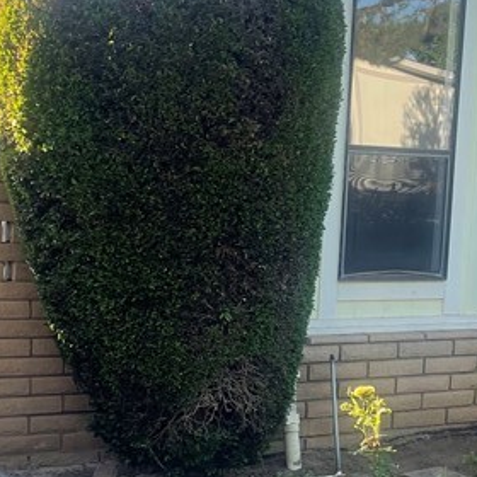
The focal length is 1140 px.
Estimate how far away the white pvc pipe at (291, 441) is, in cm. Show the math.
Edges: (290, 404), (294, 472)
Physical span ≈ 39.4 cm
Span in pixels = √((294 − 290)² + (472 − 404)²) = 68 px
Distance from the camera = focal length × physical span ÷ span in pixels = 1140 × 39.4 ÷ 68 = 660.5 cm
